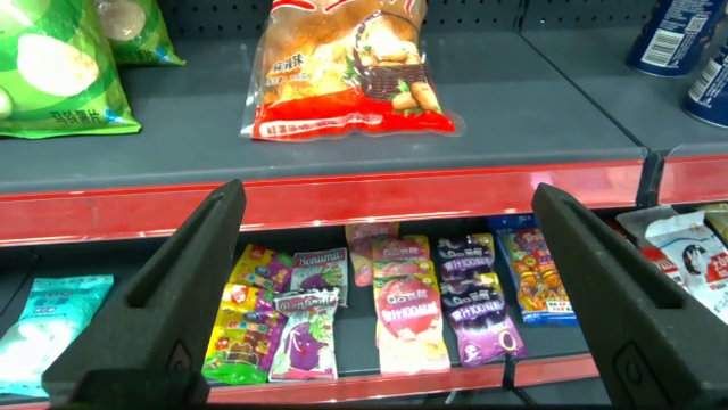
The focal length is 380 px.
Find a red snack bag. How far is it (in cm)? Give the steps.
Position in the image: (339, 83)
Edges: (254, 70), (424, 70)
Size in the image = 424 - 254 = 170 px
True size: about 15.1 cm
Depth = focal length * true size / size in the image = 380 * 15.1 / 170 = 33.8 cm
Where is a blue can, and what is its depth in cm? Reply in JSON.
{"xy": [706, 100], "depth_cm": 35.1}
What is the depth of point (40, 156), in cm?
31.2
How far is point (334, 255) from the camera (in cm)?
74.7
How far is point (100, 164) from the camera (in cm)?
30.3
